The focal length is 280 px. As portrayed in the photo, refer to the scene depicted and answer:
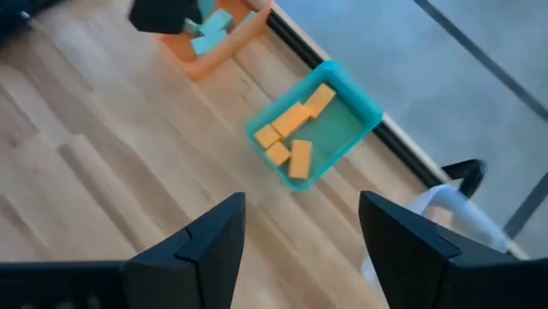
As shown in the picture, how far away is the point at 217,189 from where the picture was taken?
0.438 m

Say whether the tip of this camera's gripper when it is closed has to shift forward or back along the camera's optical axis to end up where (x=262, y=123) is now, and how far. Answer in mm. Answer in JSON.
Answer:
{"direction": "forward", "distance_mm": 326}

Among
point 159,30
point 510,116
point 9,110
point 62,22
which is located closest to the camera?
point 159,30

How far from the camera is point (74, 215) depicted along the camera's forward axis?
40.6cm

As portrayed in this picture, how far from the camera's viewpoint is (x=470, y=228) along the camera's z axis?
442 mm

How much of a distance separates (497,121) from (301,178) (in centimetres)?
174.1

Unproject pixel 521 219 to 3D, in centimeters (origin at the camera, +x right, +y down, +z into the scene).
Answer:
(131.8, 34.8, 149.6)

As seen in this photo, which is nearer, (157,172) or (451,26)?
(157,172)

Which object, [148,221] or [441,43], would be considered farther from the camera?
[441,43]

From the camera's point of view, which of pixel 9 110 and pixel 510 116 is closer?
pixel 9 110

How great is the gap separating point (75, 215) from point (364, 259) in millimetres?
442

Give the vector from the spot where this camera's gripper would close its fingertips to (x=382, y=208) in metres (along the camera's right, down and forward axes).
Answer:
(0.022, -0.002, -0.022)

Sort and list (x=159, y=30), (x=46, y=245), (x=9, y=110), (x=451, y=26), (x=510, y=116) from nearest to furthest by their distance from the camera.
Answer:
1. (x=159, y=30)
2. (x=46, y=245)
3. (x=9, y=110)
4. (x=510, y=116)
5. (x=451, y=26)

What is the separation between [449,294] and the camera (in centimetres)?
5.8

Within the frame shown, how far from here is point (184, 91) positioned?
470 mm

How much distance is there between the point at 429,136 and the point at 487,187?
416 mm

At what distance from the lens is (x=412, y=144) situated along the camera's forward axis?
1.569 feet

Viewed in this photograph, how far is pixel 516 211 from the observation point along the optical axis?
4.935ft

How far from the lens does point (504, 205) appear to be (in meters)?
1.505

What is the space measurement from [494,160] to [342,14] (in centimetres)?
122.7

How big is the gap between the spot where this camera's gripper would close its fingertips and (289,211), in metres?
0.341

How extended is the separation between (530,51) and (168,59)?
2281 millimetres

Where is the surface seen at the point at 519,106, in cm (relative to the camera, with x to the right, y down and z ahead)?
(145.5, -29.7, 167.0)

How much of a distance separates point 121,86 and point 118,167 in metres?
0.138

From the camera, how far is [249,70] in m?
0.491

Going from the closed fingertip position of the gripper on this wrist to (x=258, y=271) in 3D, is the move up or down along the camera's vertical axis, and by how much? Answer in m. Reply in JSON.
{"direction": "down", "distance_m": 0.156}

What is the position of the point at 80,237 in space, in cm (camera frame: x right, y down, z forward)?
(-29.0, 11.9, 40.1)
